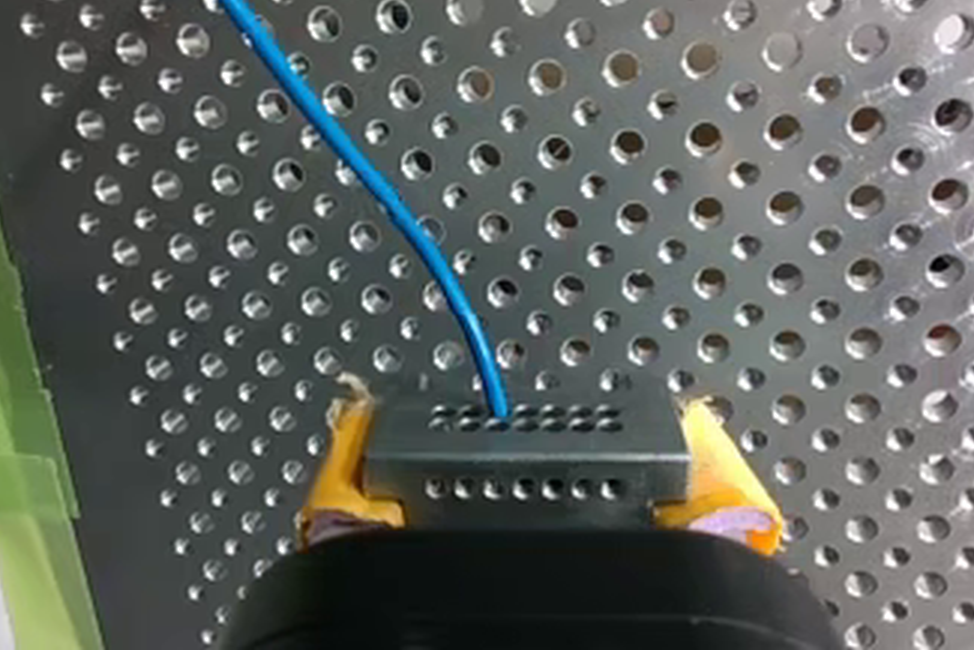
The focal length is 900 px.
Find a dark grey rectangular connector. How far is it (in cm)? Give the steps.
Location: (564, 465)
Opposite edges: (367, 455), (687, 455)
Size in the image = 687 - 367 = 320 px
Physical size ≈ 4.3 cm
Distance from the camera = focal length · physical size / size in the image = 900 · 4.3 / 320 = 12.1 cm
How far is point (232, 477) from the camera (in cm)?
31.2
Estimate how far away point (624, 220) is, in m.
0.257
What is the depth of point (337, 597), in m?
0.087
